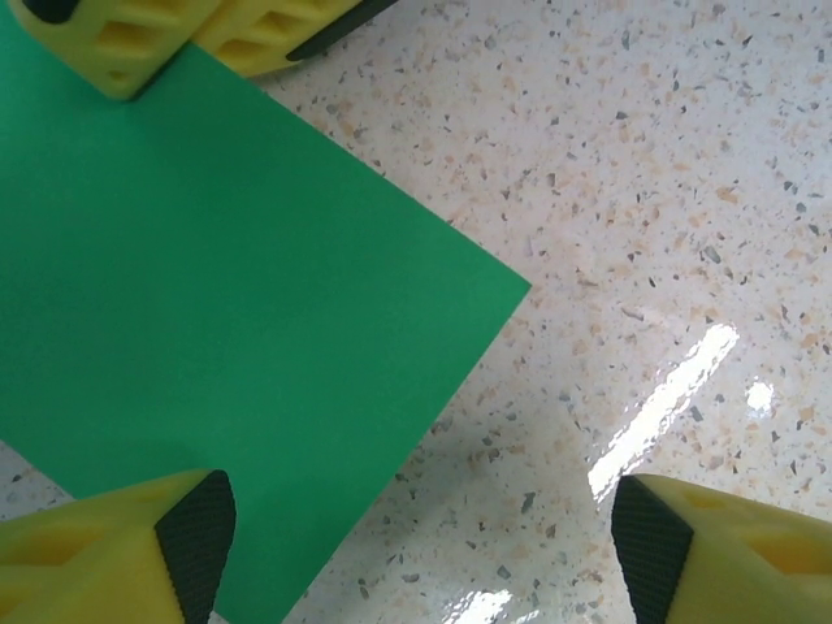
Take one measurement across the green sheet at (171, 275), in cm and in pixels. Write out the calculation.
Actual span ≈ 9.2 cm
Opposite edges: (33, 461), (292, 114)
Span in pixels = √((292 - 33)² + (461 - 114)²) = 433 px
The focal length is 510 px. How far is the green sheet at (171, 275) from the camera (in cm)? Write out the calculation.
Depth = focal length × actual span / span in pixels = 510 × 9.2 / 433 = 10.8 cm
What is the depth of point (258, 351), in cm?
10.4
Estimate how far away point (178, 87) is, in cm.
10.4
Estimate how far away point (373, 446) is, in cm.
10.1
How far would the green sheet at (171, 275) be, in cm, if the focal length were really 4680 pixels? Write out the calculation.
Depth = focal length × actual span / span in pixels = 4680 × 9.2 / 433 = 99.4 cm
